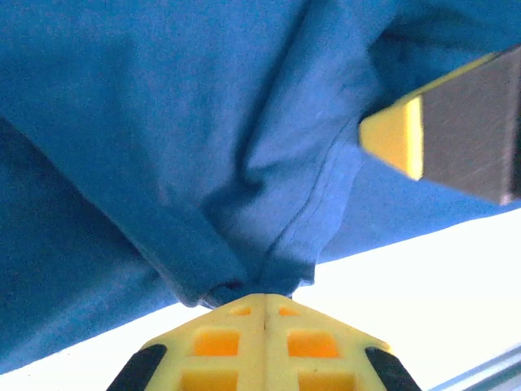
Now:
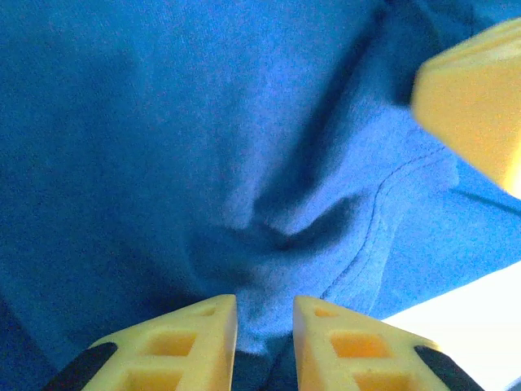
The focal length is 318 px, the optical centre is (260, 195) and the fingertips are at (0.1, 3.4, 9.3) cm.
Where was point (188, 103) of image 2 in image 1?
[176, 71]
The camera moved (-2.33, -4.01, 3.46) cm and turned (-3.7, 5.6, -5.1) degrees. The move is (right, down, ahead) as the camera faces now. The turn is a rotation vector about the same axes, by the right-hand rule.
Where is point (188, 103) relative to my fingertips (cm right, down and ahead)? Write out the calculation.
Same point in image 1: (176, 71)
Lens distortion: small
With the camera's turn undone = (176, 71) rotated by (3.7, -5.6, 5.1) degrees = (152, 34)
Shift in y = 34 - 103 = -69 px
Pixels from centre = 34 - 195 = -161 px
Depth = (focal length * move down - pixels from centre * move ahead) / shift = (318 * (-4.01) - (-161) * 3.46) / (-69) = (-1275.18 - (-557.06)) / (-69) = -718.12 / (-69) = 10.4 cm
Right of the camera = (x - centre x) * depth / focal length = (188 - 260) * 10.4 / 318 = -2.4 cm
Down from the camera = (y - centre y) * depth / focal length = (103 - 195) * 10.4 / 318 = -3.0 cm
From the fingertips = (right, down, depth) - fingertips = (-2.4, -3.0, 10.4) - (0.1, 3.4, 9.3) = (-2.5, -6.4, 1.1) cm
Between the fingers? no
